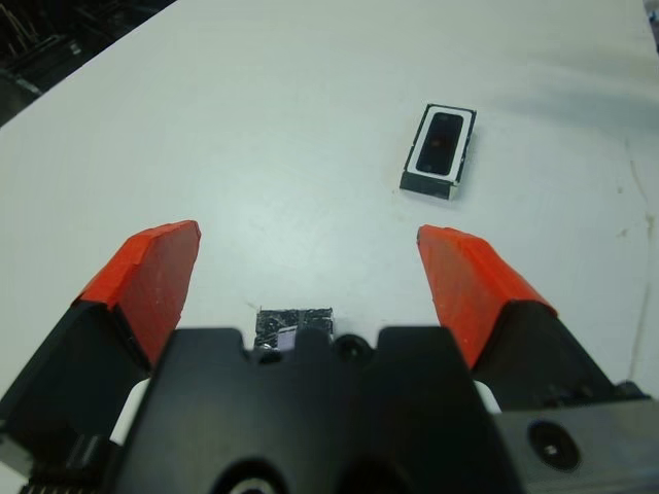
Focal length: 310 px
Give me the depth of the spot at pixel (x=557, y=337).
The spot at pixel (x=557, y=337) sits about 65 mm away.
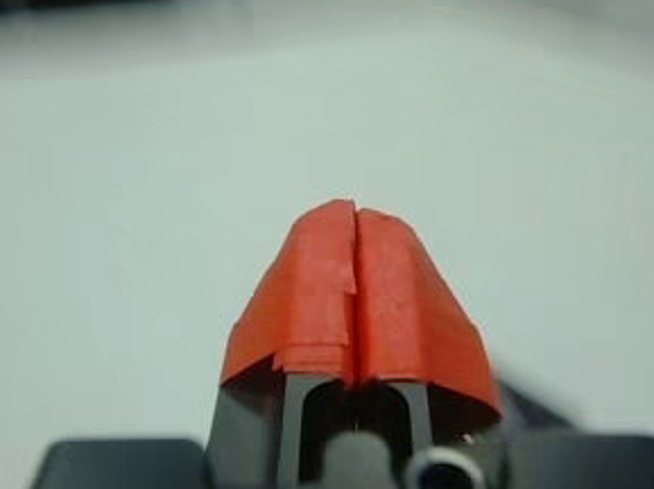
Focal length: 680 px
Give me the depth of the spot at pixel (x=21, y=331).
The spot at pixel (x=21, y=331) sits about 318 mm away.
